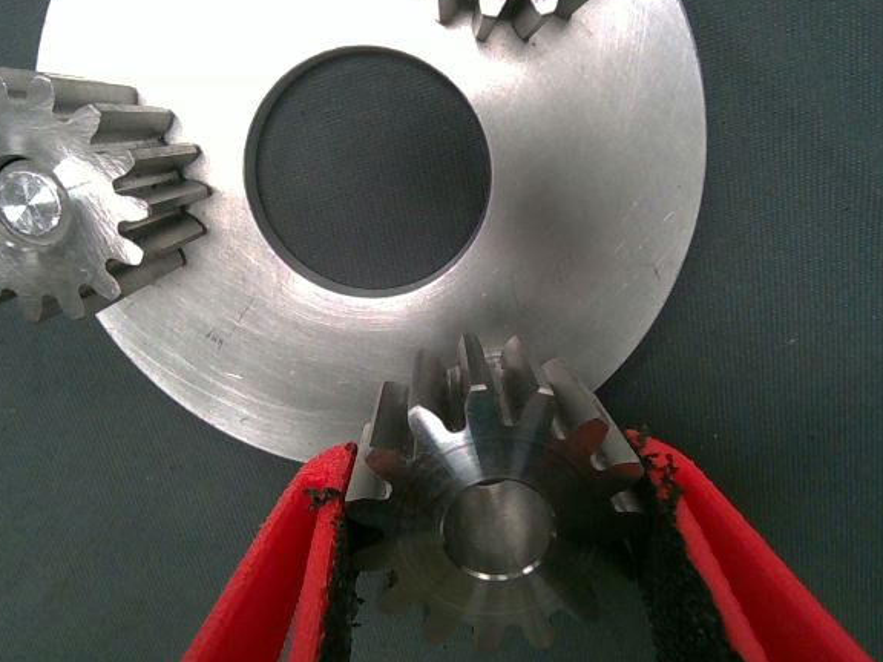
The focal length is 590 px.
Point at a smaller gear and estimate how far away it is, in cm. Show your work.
Position in the image: (68, 193)
Edges: (74, 78), (74, 316)
Size in the image = 316 - 78 = 238 px
Real size ≈ 4.0 cm
Distance = focal length * real size / size in the image = 590 * 4.0 / 238 = 9.9 cm
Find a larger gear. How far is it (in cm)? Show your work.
Position in the image: (497, 495)
Edges: (424, 622), (562, 365)
Size in the image = sqrt((562 - 424)^2 + (622 - 365)^2) = 292 px
Real size ≈ 4.3 cm
Distance = focal length * real size / size in the image = 590 * 4.3 / 292 = 8.7 cm
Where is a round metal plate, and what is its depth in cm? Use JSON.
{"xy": [589, 109], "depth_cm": 11.9}
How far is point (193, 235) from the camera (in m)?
0.120
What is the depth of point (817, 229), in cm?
13.2
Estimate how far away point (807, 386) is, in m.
0.142
